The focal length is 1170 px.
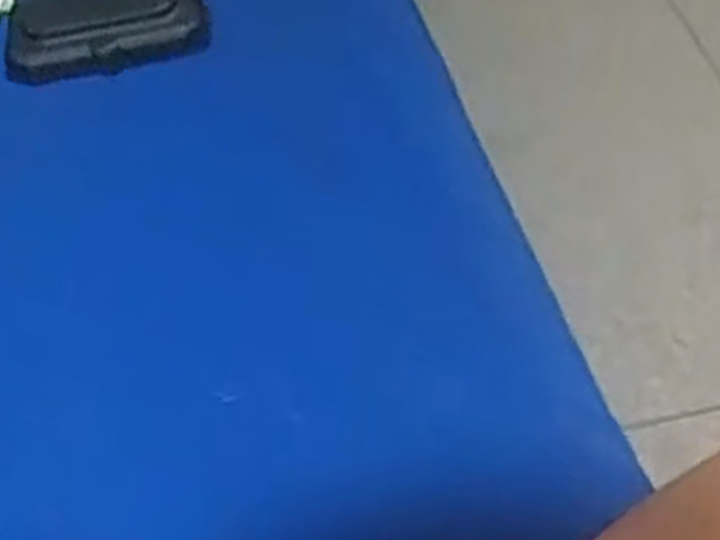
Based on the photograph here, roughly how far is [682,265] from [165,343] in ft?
3.623

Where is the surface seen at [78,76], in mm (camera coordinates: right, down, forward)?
(-152, -105, 629)

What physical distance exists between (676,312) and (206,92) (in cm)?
96.7

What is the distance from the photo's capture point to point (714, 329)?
1434 millimetres

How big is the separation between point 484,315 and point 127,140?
208 millimetres

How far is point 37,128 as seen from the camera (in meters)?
0.605

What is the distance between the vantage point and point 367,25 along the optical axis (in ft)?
2.090

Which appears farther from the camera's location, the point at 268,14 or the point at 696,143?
the point at 696,143

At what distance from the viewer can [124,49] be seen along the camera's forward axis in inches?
24.58

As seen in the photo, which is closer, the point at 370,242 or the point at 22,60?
the point at 370,242

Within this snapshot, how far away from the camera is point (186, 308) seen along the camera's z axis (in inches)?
20.35

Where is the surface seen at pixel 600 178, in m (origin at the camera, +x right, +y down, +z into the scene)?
(0.328, -0.125, 1.583)

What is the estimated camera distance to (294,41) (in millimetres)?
631

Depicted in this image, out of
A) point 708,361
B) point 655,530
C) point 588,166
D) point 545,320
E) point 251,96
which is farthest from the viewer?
point 588,166

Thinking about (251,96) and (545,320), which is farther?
(251,96)

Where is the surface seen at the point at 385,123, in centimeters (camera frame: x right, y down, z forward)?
(1.3, -7.4, 58.5)

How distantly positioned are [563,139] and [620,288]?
1.118 ft

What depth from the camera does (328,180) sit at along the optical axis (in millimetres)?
566

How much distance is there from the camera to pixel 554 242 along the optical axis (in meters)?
1.479

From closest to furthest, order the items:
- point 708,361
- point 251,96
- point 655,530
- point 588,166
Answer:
point 655,530
point 251,96
point 708,361
point 588,166

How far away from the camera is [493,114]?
1.817 meters

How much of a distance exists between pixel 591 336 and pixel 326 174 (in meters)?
0.915

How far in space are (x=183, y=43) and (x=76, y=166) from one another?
0.095 m
